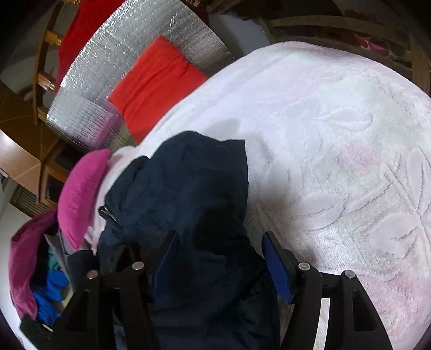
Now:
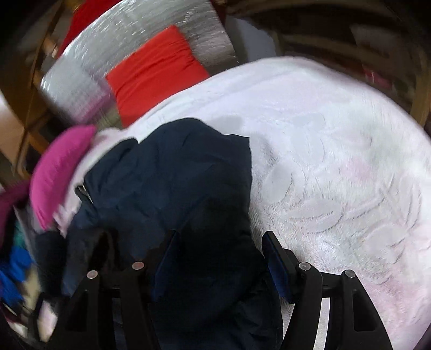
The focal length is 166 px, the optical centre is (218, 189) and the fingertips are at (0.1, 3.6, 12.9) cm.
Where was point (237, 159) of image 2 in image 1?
[232, 165]
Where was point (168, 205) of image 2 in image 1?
[176, 217]
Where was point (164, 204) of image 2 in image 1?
[173, 217]
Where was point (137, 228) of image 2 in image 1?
[153, 241]
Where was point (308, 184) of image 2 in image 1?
[305, 179]
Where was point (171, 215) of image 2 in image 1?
[178, 225]
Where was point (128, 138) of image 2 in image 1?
[139, 157]
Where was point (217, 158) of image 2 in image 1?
[214, 167]
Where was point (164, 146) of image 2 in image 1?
[168, 162]
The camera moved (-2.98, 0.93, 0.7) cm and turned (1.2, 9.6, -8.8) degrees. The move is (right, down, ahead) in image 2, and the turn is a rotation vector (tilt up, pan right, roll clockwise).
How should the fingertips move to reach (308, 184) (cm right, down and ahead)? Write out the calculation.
In image 1: (305, 179)
Lens distortion: noticeable, but triangulation still works here
Corrected for the turn = (305, 179) rotated by (-1.2, -9.6, 8.8) degrees = (272, 194)
Disparity in x = 272 − 308 = -36 px
Pixels from centre = 272 − 218 = 54 px
Depth = (focal length × move right − pixels from centre × move ahead) ÷ disparity = (166 × (-2.98) − 54 × 0.7) ÷ (-36) = (-494.68 − 37.8) ÷ (-36) = -532.48 ÷ (-36) = 14.8 cm
Right of the camera ≈ 8.9 cm
Down from the camera ≈ -0.5 cm
Offset = (right, down, depth) − fingertips = (8.9, -0.5, 14.8) − (0.1, 3.6, 12.9) = (8.8, -4.1, 1.9) cm
Is that point where the fingertips would close? no
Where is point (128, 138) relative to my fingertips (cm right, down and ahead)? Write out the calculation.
In image 1: (139, 157)
Lens distortion: too large to triangulate
Depth ≈ 28.0 cm
Right of the camera ≈ -17.6 cm
Down from the camera ≈ -10.0 cm
Offset = (right, down, depth) − fingertips = (-17.6, -10.0, 28.0) − (0.1, 3.6, 12.9) = (-17.7, -13.6, 15.1) cm
Is that point where the fingertips would close? no
